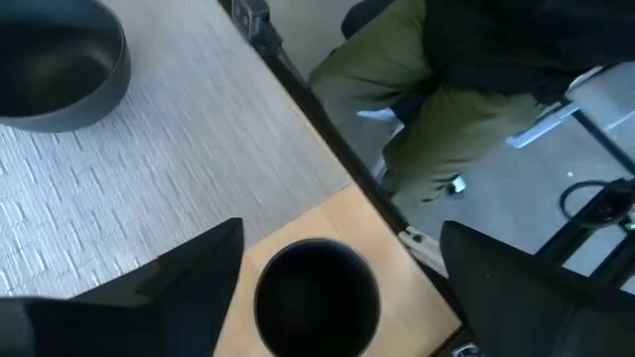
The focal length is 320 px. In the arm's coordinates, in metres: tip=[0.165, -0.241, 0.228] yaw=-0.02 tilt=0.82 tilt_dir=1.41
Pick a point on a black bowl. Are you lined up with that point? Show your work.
Black bowl: at (64, 59)
Spot straight below the gripper: (294, 305)
Offset right in the image ≈ -0.268 m
Offset up in the image ≈ 0.247 m
Image right, in the arm's axes = (cos(yaw), sin(yaw)) = (cos(-0.02), sin(-0.02)) = (1.000, -0.020)
Image up, in the arm's axes = (-sin(yaw), cos(yaw)) = (0.020, 1.000)
Move = offset right × image right + offset up × image up = -0.268 × (1.000, -0.020) + 0.247 × (0.020, 1.000) = (-0.263, 0.252) m
Goal = tip + move = (0.165, -0.241) + (-0.263, 0.252) = (-0.098, 0.011) m
Distance to move = √((-0.263)² + 0.252²) = 0.364 m
Lined up (within 0.02 m)? 0.364 ≥ 0.02, so no
